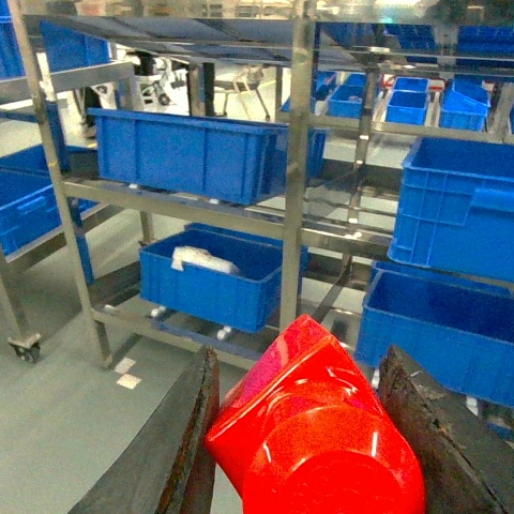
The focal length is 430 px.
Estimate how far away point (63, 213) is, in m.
1.171
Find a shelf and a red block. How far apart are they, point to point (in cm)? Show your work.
Shelf: pixel (298, 161), depth ≈ 83.9 cm
Red block: pixel (315, 443), depth ≈ 6.7 cm
Difference across the image ≈ 24.4 cm
Depth difference = 83.9 - 6.7 = 77.2 cm
Total distance = √(difference across the image² + depth difference²) = √(24.4² + 77.2²) = 81.0 cm
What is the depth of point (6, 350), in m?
1.559
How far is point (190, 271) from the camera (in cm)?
125.3
